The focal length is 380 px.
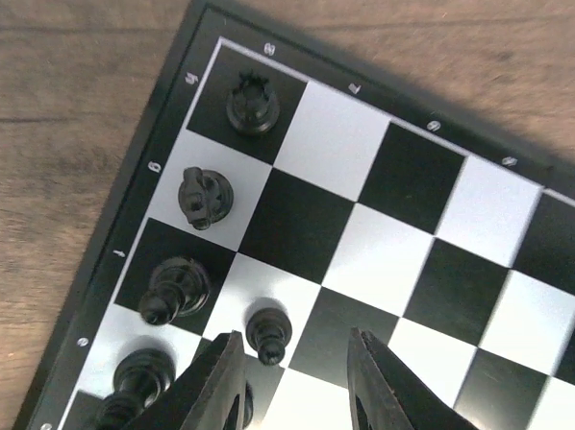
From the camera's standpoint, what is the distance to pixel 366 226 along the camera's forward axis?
0.434ft

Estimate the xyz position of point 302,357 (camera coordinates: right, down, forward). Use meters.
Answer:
(0.005, 0.050, 0.132)

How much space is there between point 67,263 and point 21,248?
0.02 metres

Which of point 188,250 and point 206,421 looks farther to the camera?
point 188,250

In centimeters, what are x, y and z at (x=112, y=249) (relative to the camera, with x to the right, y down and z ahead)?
(-5.8, 1.1, 12.6)

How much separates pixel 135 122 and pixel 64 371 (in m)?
0.09

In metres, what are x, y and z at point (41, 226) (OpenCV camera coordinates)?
(-0.091, 0.004, 0.140)

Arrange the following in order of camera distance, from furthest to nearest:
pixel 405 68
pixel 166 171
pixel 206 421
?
pixel 405 68
pixel 166 171
pixel 206 421

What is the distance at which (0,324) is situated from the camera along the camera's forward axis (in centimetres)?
14.0

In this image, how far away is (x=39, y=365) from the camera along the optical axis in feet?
0.42

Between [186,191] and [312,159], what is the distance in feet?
0.16

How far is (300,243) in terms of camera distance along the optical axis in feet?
0.43

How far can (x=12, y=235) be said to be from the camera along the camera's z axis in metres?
0.14

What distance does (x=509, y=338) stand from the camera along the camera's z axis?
138mm

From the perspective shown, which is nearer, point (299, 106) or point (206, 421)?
point (206, 421)

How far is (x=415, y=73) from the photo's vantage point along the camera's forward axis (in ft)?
0.49

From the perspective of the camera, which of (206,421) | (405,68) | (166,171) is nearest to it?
(206,421)

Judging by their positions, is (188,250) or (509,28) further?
(509,28)

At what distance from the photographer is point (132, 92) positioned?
14.1 centimetres

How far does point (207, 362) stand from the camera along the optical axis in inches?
2.89

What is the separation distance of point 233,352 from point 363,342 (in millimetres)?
28

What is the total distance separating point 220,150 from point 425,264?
0.08 metres

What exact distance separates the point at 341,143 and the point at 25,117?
0.378 ft
